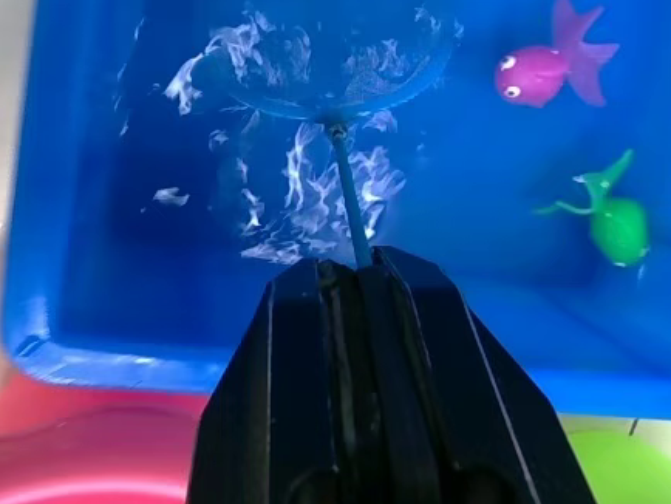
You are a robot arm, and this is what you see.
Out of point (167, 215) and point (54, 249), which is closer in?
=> Point (54, 249)
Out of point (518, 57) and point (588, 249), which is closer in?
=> Point (518, 57)
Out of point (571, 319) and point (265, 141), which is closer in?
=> Point (265, 141)
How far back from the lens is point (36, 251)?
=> 11.4 cm
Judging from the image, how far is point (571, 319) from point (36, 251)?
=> 16.1 cm
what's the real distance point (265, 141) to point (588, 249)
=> 12.3 cm
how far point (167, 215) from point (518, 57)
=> 11.5 cm
